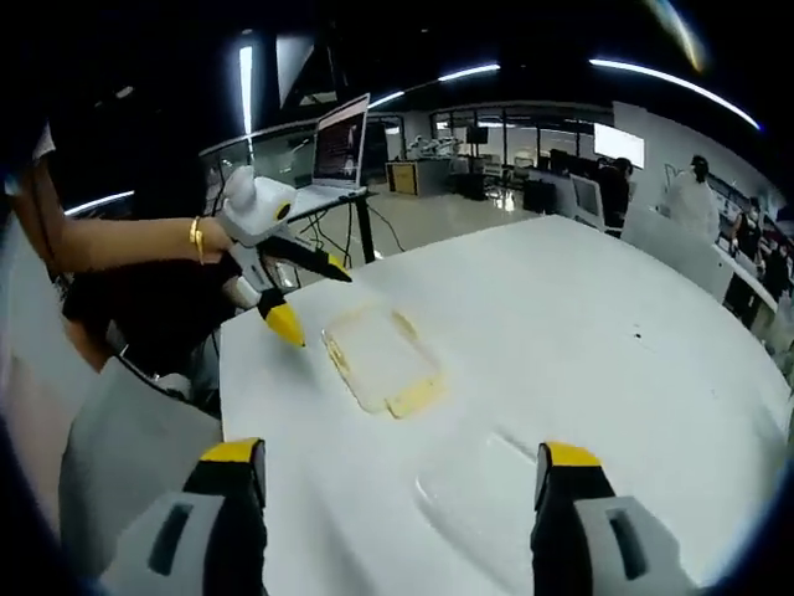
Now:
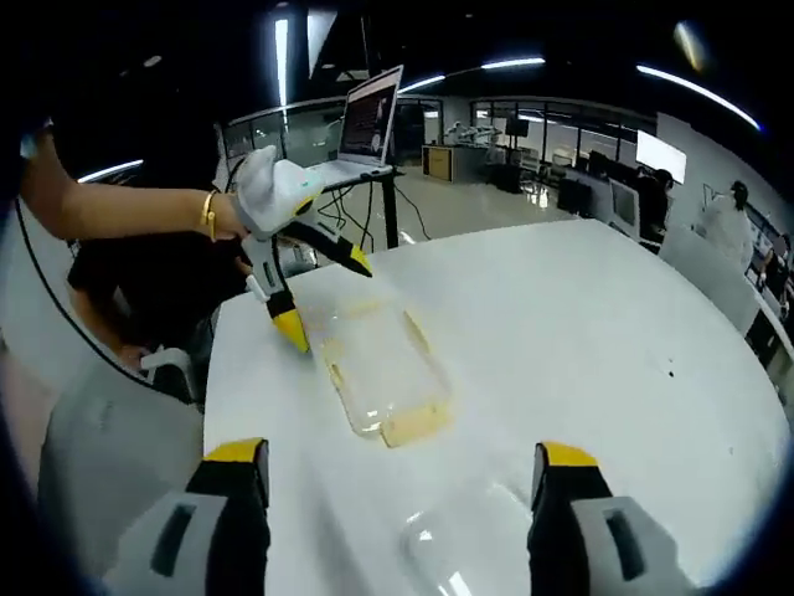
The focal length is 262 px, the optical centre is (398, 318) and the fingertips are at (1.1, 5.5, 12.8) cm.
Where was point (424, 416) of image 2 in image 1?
[422, 389]
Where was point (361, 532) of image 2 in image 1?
[379, 490]
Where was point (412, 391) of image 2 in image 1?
[409, 372]
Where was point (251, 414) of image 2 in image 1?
[266, 411]
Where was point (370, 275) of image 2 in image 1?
[350, 279]
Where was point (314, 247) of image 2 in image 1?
[295, 263]
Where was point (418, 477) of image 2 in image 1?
[424, 437]
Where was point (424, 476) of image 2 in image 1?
[429, 436]
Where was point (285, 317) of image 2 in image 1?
[277, 310]
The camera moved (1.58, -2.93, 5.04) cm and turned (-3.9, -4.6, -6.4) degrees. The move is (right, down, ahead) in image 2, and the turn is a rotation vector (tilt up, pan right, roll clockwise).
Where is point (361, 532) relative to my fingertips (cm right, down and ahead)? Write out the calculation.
Match in image 1: (379, 490)
Lens distortion: too large to triangulate
Depth ≈ 15.2 cm
Right of the camera ≈ -2.9 cm
Down from the camera ≈ 16.6 cm
From the fingertips = (right, down, depth) - fingertips = (-2.9, 16.6, 15.2) - (1.1, 5.5, 12.8) = (-4.0, 11.1, 2.4) cm
Between the fingers? no
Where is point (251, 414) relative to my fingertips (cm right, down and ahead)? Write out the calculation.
Match in image 1: (266, 411)
Lens distortion: too large to triangulate
Depth ≈ 23.5 cm
Right of the camera ≈ -15.8 cm
Down from the camera ≈ 10.2 cm
From the fingertips = (right, down, depth) - fingertips = (-15.8, 10.2, 23.5) - (1.1, 5.5, 12.8) = (-16.9, 4.7, 10.7) cm
Between the fingers? no
